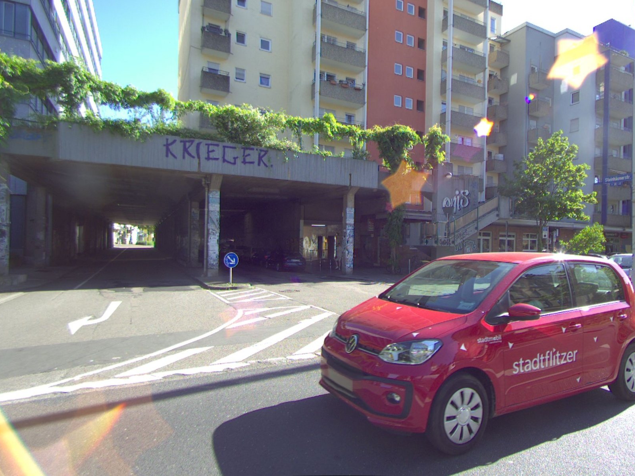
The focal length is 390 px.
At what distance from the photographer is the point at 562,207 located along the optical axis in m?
26.1

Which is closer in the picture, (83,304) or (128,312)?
(128,312)

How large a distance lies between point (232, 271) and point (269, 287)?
8.45 meters

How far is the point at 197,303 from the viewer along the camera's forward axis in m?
11.0

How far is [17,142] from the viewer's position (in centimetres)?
1628

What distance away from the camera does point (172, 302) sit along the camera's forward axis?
1099 centimetres

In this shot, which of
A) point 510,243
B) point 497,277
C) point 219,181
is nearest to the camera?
point 497,277

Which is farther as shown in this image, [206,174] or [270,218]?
[270,218]

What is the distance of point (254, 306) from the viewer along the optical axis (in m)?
10.4

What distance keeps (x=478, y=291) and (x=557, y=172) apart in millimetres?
26236

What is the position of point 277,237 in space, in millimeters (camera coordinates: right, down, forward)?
(-3386, -54, 33973)

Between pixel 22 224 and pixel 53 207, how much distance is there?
7.85 feet

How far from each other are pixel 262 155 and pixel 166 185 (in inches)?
349

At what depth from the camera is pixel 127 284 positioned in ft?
52.6

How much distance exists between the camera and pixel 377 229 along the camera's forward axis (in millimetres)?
29292

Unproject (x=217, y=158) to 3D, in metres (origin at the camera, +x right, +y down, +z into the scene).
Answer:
(-4.67, -3.62, 18.82)

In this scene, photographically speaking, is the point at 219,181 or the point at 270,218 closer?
the point at 219,181

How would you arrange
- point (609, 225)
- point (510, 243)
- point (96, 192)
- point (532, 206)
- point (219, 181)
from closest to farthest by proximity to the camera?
point (219, 181) < point (532, 206) < point (96, 192) < point (510, 243) < point (609, 225)

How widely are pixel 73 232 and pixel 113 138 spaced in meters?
23.4

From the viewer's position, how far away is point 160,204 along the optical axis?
4027 centimetres

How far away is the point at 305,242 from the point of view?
41.8 m

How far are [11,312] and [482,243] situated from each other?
3081 centimetres

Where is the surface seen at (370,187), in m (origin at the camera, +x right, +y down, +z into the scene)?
(3.35, -3.08, 24.53)
